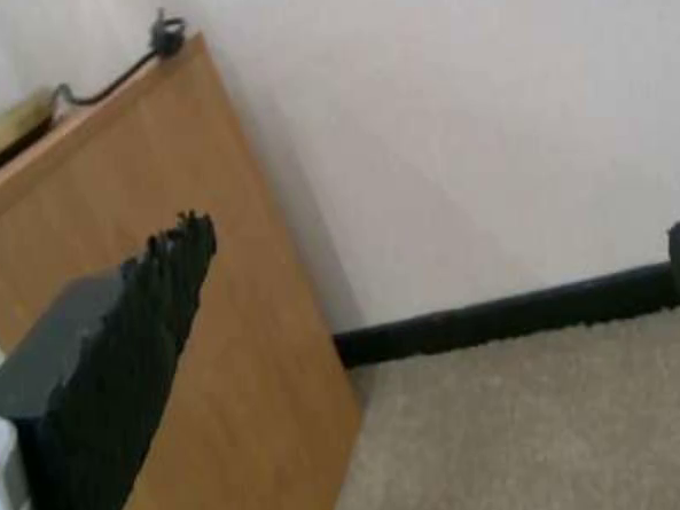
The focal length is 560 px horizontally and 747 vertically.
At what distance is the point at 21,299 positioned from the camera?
43.5 cm

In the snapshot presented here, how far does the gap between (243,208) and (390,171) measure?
17.8cm

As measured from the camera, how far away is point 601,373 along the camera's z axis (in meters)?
0.649

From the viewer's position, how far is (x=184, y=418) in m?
0.544

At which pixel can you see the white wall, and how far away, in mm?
(533, 30), 552 mm

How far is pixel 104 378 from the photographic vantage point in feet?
0.293

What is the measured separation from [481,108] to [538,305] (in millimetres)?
220

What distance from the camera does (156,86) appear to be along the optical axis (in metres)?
0.567

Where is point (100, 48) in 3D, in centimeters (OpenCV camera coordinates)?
(-30.4, -19.9, 74.6)

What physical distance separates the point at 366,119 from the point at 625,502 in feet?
1.363

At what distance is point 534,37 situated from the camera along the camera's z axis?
55.5 centimetres

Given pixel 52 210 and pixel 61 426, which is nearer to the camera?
pixel 61 426

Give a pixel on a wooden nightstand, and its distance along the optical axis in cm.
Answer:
(241, 339), 62.2 cm

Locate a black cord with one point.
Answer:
[167,38]

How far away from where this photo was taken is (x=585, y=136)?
583mm

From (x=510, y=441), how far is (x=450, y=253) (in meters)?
0.189

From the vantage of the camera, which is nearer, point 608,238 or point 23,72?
point 608,238

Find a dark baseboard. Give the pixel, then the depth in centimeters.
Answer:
(556,299), 69.1 centimeters

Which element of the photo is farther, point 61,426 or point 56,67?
point 56,67

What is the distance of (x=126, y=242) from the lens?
20.33 inches

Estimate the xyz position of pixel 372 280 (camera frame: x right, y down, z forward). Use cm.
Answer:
(4.7, 2.6, 77.7)
